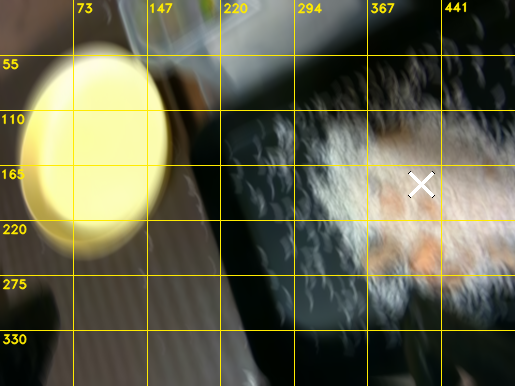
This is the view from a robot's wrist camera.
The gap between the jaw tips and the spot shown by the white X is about 6.7 inches.
